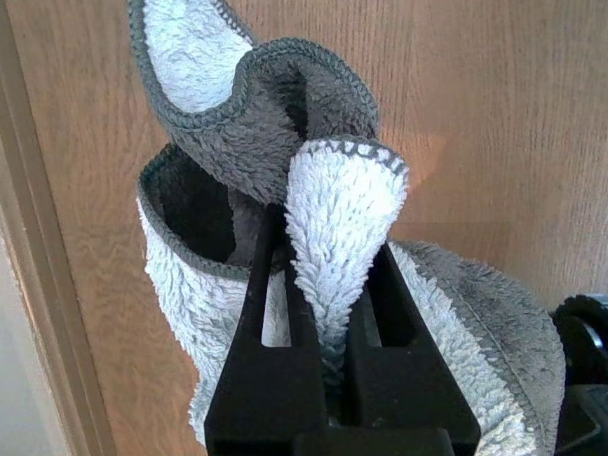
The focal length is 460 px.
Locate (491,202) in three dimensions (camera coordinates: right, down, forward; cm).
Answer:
(19.7, -2.7, 49.4)

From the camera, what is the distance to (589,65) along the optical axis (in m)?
0.44

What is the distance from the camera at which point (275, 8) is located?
1.330ft

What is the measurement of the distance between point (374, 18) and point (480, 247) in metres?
0.27

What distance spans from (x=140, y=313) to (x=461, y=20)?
46.9 cm

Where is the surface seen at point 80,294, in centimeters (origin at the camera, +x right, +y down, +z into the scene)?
(-26.9, 8.1, 53.4)

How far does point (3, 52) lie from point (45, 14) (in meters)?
0.05

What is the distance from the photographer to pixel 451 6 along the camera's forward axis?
0.41 m

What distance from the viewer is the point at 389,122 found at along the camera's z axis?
454mm

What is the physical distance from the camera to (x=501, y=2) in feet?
1.35

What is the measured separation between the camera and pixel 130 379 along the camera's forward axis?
0.60m

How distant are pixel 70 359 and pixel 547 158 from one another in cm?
58.0

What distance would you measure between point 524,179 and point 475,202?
53 mm

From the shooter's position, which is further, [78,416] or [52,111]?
[78,416]

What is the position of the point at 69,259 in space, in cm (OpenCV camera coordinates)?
(-27.1, 3.6, 51.0)

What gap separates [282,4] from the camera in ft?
1.33

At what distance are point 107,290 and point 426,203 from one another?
38.0cm

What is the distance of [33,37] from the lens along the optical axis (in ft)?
1.31

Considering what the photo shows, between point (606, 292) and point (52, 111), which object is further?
point (606, 292)

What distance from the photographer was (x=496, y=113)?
45.4 cm
